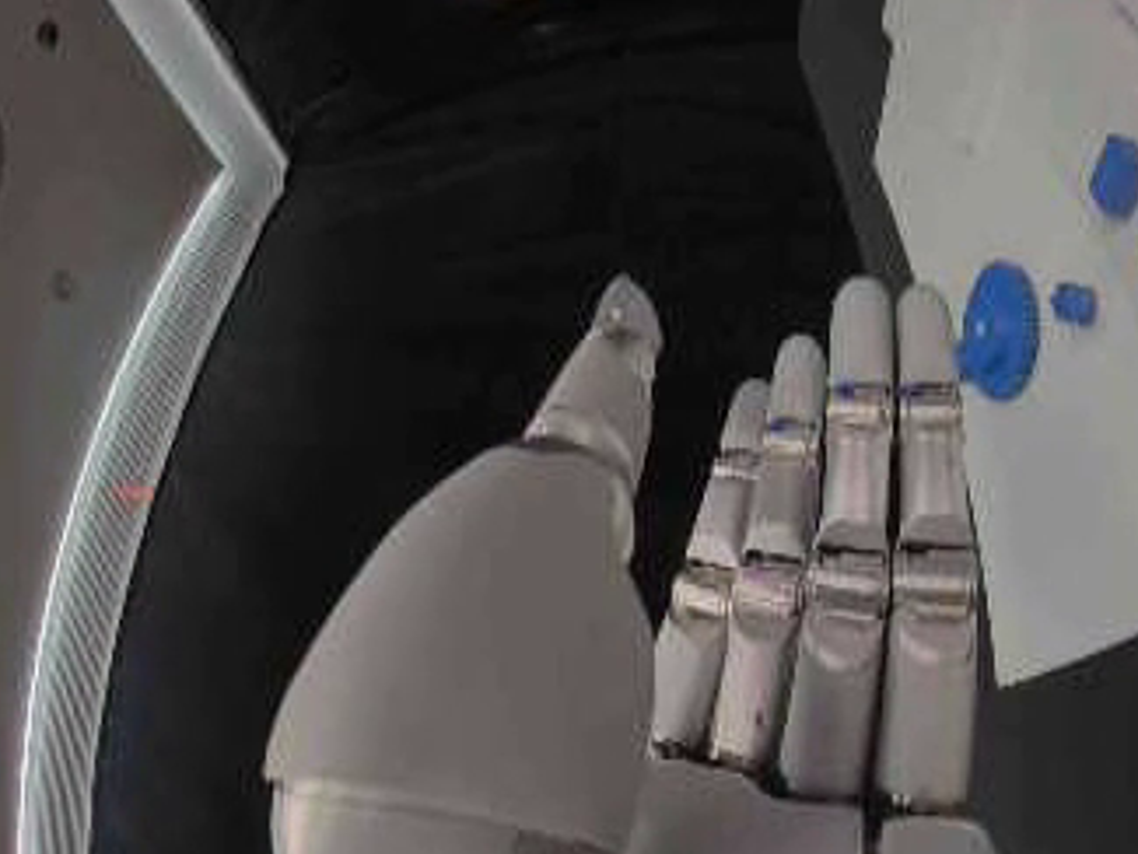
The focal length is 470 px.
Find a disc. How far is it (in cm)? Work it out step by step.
Pixel: (996, 327)
Edge pixels: (999, 260), (999, 400)
Span in the image = 400 - 260 = 140 px
True span ≈ 5.9 cm
Distance = focal length × true span / span in the image = 470 × 5.9 / 140 = 19.8 cm
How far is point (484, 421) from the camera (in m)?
0.859
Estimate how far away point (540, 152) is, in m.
1.076
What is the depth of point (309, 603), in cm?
83.3
